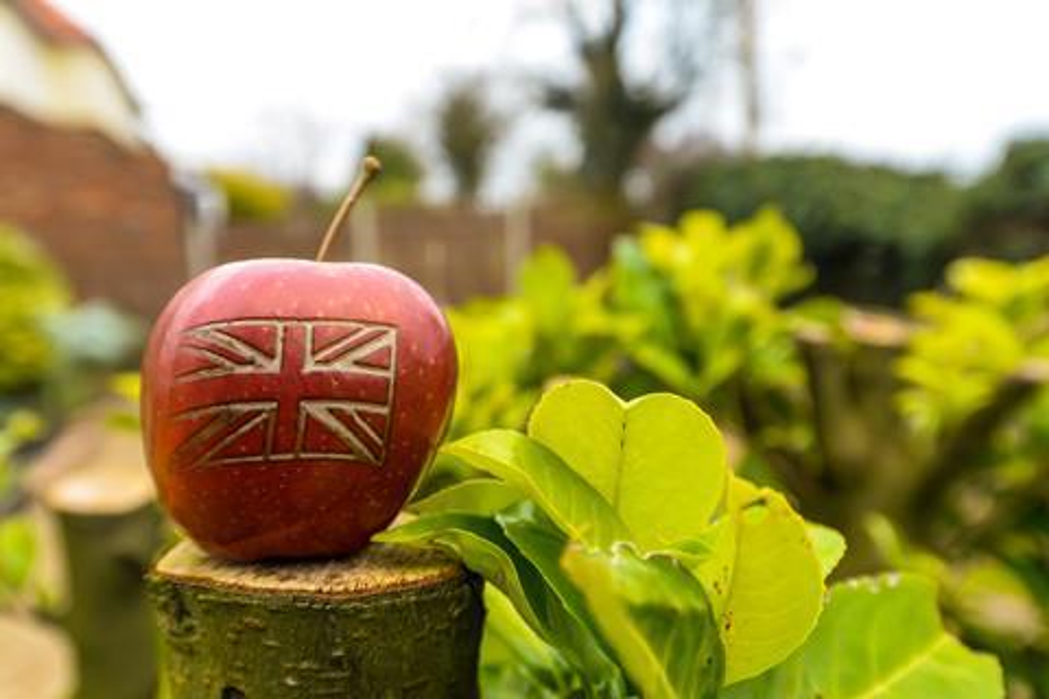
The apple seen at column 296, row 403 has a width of 7 centimeters.
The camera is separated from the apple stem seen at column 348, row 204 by 36 centimeters.
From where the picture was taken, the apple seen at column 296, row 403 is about 33 centimeters away.
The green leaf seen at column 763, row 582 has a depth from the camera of 30 centimeters.
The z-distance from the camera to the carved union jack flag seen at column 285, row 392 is 33 centimeters.
